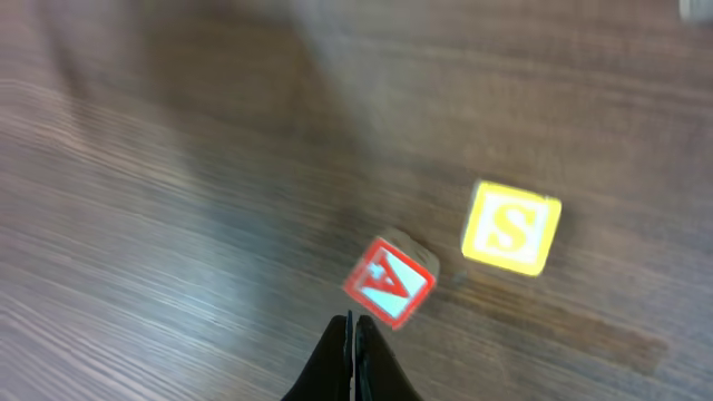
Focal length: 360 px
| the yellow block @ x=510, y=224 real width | 3 cm |
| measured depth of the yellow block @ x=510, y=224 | 13 cm |
